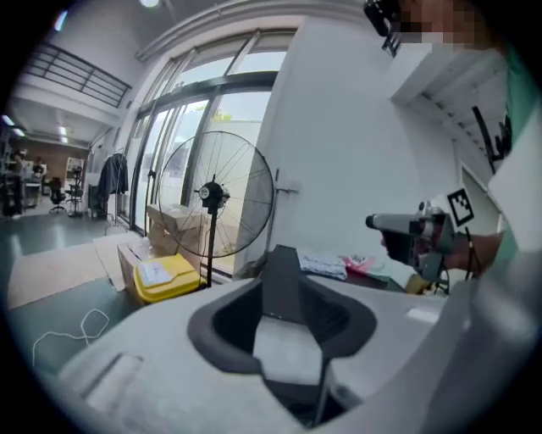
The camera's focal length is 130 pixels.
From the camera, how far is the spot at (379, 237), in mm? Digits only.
900
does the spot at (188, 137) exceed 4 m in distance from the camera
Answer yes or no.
No
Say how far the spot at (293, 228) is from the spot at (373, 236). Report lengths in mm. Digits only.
681
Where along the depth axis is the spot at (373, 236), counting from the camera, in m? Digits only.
0.910
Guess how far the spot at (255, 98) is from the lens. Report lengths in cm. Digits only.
134.7
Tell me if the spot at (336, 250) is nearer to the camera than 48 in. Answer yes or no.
Yes
